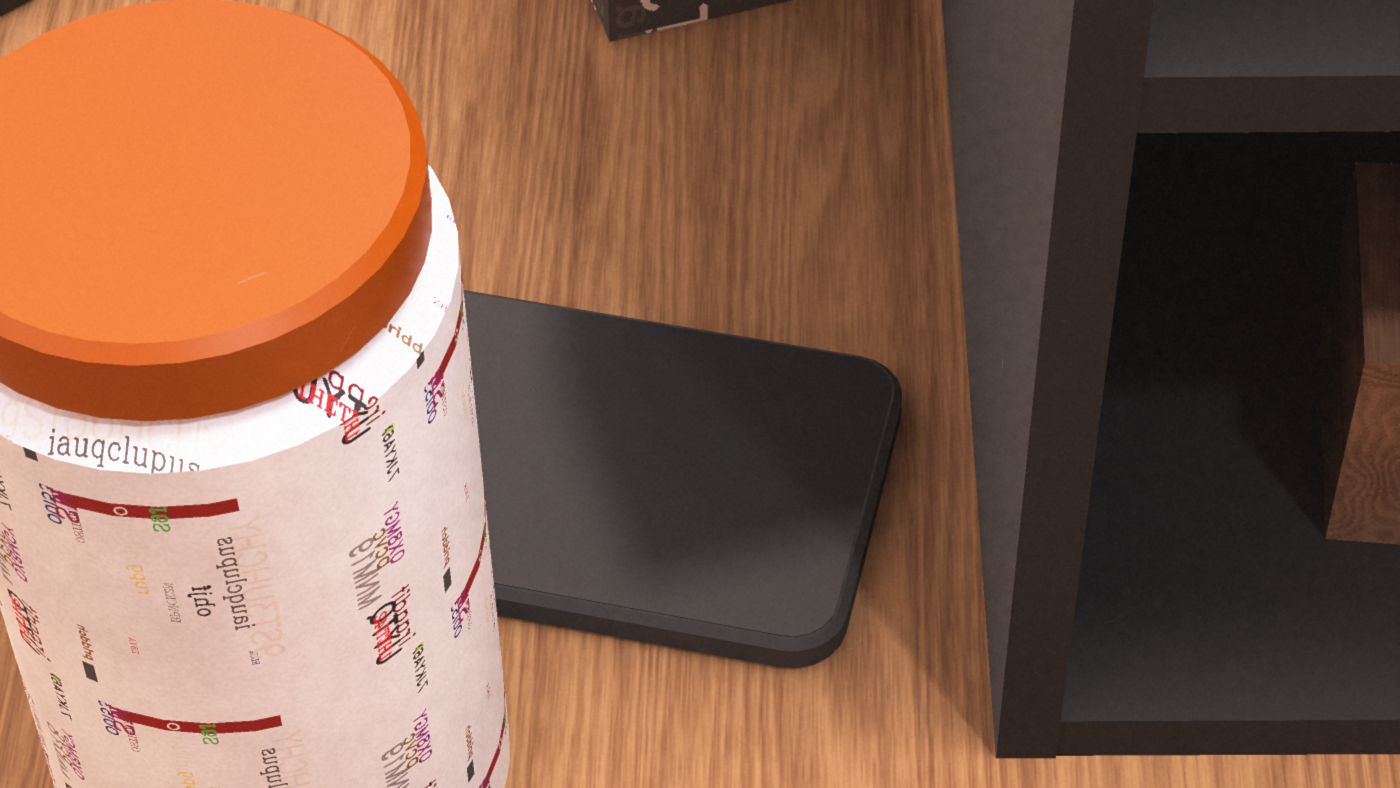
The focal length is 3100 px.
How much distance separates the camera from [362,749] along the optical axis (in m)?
0.468

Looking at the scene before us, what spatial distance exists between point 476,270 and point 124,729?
0.567 ft

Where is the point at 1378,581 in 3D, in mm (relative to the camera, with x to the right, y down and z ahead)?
(119, 33, 543)

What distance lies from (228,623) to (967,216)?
0.205 meters

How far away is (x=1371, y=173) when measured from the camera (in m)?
0.543

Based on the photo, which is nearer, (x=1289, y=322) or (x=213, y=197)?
(x=213, y=197)

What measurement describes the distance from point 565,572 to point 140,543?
139 millimetres

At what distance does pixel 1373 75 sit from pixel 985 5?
140mm

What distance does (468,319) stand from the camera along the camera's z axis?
590 millimetres

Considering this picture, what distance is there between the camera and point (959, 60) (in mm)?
608

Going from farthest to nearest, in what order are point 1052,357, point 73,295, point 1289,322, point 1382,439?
point 1289,322
point 1382,439
point 1052,357
point 73,295

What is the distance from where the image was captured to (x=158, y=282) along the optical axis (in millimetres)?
405

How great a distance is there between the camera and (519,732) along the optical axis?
537mm

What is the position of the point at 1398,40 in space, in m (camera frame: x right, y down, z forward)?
(0.094, -0.048, 0.417)

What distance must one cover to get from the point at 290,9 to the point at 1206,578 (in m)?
0.240

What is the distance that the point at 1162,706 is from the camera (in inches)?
20.72

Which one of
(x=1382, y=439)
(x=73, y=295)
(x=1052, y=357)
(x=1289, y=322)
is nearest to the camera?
(x=73, y=295)

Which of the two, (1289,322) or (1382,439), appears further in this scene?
(1289,322)

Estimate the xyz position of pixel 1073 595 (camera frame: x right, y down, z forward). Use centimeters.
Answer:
(6.0, 3.2, 49.7)

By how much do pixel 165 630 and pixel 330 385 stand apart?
4.8cm

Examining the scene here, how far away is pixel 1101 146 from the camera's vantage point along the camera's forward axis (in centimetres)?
42.2

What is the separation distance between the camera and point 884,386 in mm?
577
